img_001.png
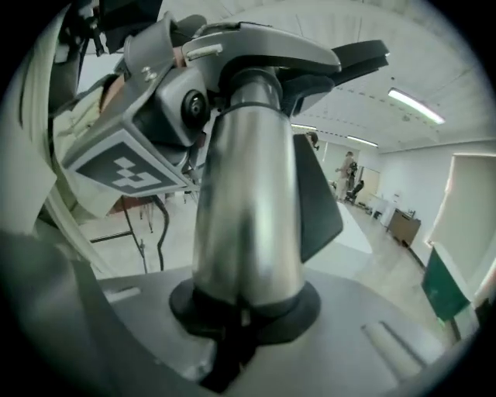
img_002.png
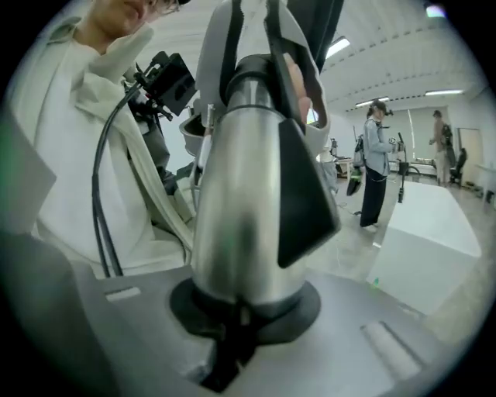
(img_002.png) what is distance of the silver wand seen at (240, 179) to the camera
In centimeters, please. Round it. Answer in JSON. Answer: {"value_cm": 5}
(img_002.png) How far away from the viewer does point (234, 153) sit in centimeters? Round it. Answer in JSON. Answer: {"value_cm": 5}
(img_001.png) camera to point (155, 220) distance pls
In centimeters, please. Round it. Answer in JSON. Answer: {"value_cm": 137}
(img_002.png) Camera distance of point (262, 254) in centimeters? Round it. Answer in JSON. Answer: {"value_cm": 5}
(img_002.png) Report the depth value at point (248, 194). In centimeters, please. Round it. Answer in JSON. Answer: {"value_cm": 5}
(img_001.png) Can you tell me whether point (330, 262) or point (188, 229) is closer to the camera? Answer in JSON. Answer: {"value": "point (330, 262)"}
